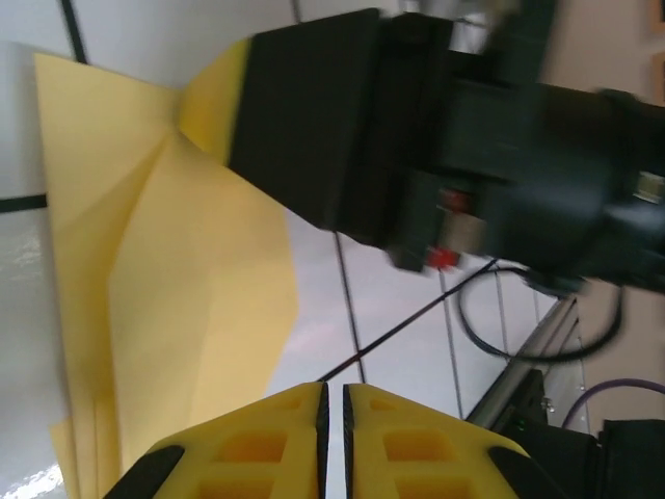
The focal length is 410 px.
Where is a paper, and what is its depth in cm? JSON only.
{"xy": [153, 217], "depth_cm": 13.9}
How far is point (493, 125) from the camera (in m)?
0.09
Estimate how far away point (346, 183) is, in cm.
11.3
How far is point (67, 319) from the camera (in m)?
0.12
